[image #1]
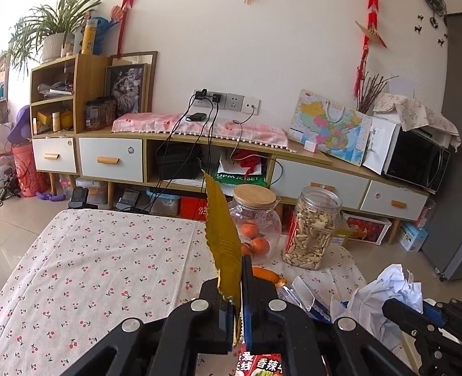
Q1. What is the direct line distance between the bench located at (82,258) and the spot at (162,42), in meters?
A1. 1.086 m

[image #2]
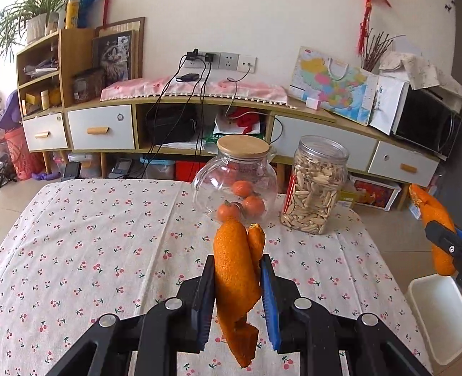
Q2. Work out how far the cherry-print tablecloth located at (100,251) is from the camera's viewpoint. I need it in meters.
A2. 0.288 m

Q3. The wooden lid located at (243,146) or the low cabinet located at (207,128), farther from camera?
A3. the low cabinet

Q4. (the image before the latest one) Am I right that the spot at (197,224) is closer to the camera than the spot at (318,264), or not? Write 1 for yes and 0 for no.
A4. 0

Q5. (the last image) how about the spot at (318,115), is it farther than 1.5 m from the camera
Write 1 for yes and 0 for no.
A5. 0

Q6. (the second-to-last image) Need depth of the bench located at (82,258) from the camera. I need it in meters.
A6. 0.345 m

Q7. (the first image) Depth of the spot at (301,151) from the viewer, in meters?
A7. 0.926 m

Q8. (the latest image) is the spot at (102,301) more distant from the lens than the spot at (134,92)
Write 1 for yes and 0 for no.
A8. 0

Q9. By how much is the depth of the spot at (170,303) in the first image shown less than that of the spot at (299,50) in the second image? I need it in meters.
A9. 0.574 m

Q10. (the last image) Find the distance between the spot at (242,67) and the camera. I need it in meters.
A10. 0.952 m

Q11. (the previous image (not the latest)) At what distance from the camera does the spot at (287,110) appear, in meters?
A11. 1.071 m

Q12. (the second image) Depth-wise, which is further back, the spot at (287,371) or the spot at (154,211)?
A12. the spot at (154,211)

